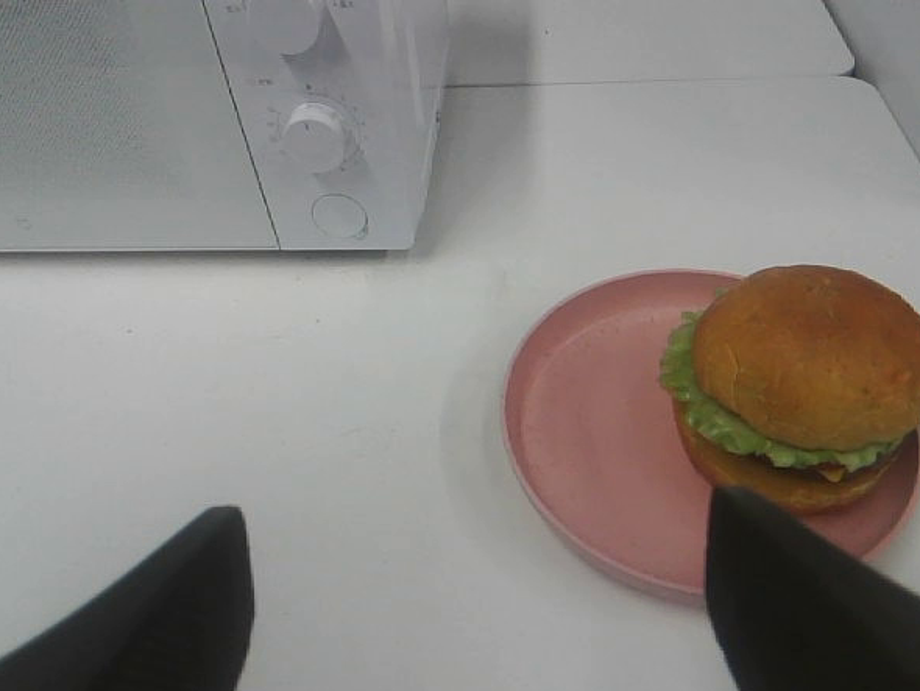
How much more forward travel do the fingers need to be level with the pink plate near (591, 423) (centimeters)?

28.9

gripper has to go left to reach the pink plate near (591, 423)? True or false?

False.

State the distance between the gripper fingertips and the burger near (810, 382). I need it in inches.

10.0

